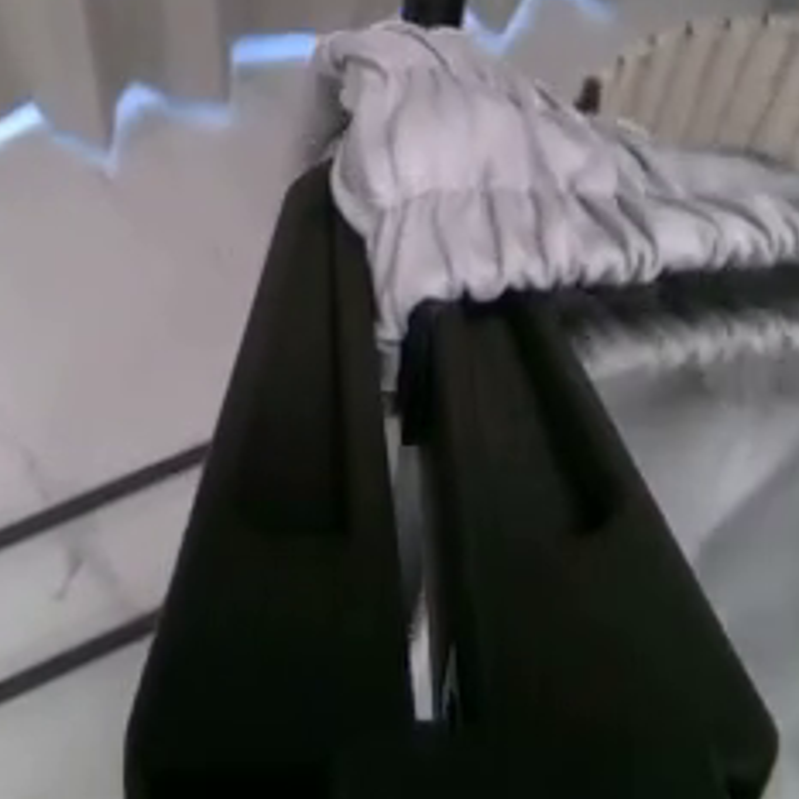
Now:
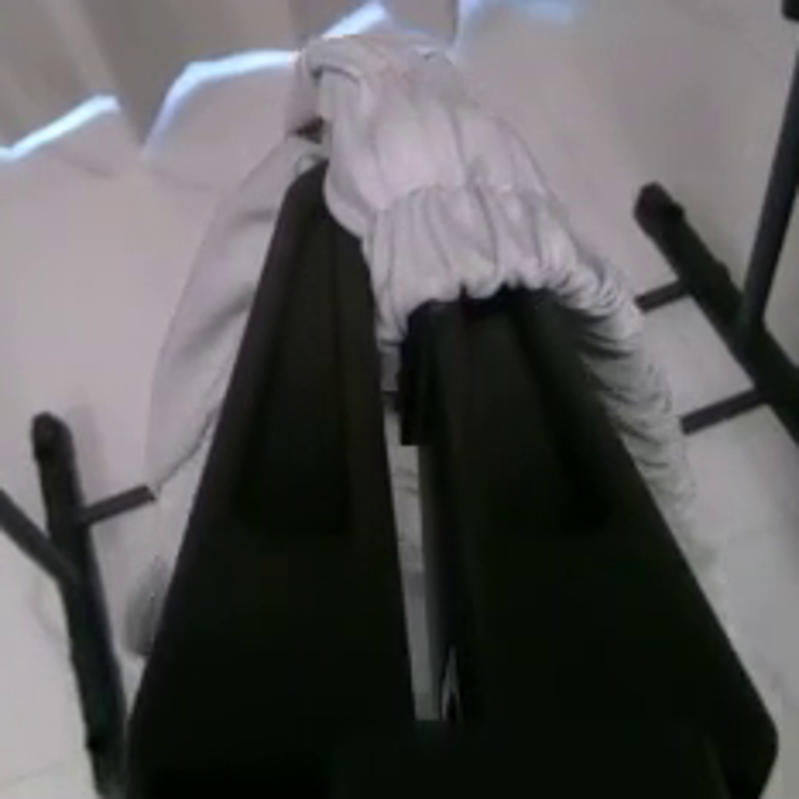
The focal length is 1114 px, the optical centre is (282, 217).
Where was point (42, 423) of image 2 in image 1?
out of view
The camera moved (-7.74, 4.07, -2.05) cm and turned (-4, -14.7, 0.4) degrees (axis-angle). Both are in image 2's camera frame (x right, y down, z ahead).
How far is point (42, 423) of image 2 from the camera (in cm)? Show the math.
Same point in image 1: out of view, so can't triangulate
Depth by eye ≈ 118.9 cm
